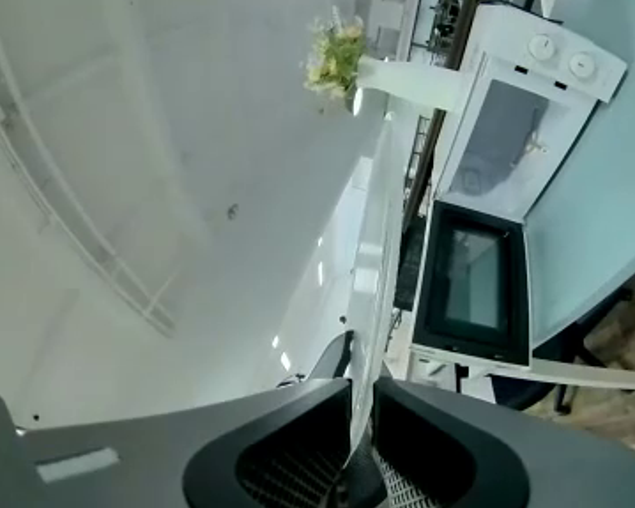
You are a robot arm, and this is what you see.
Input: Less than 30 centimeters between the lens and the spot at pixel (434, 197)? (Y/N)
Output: N.
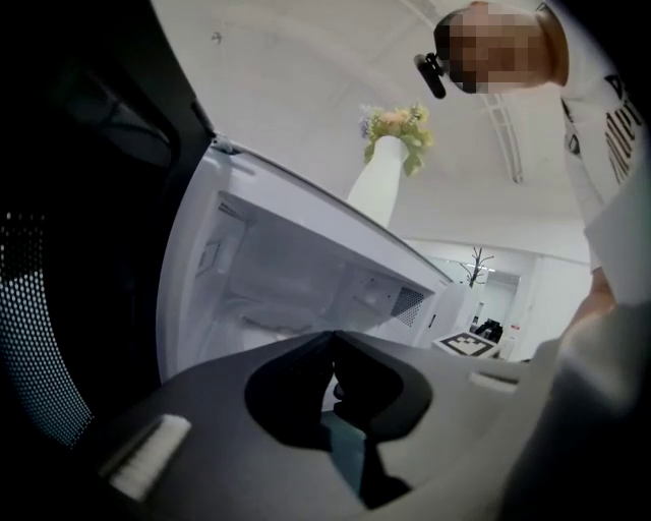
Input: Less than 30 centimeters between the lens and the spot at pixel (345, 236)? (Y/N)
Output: Y.
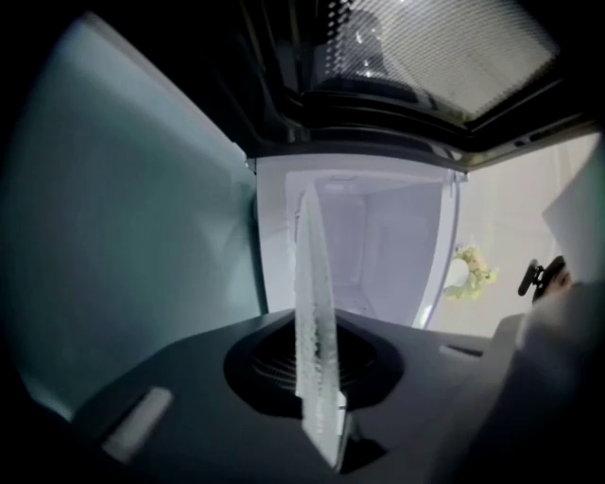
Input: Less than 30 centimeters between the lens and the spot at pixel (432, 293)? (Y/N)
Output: Y.
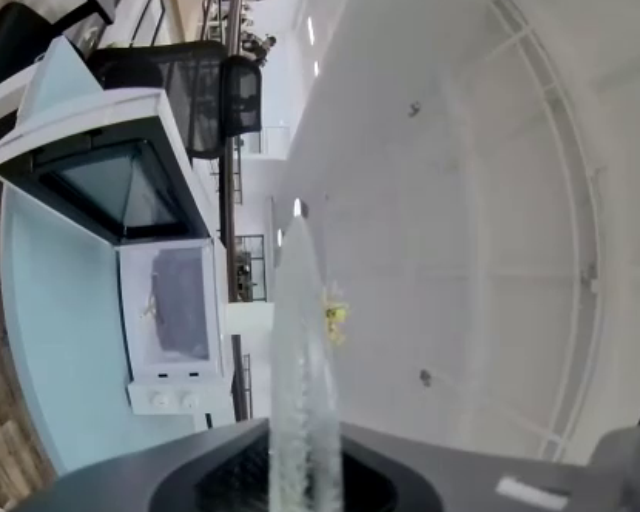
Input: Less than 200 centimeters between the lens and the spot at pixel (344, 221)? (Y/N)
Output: N.
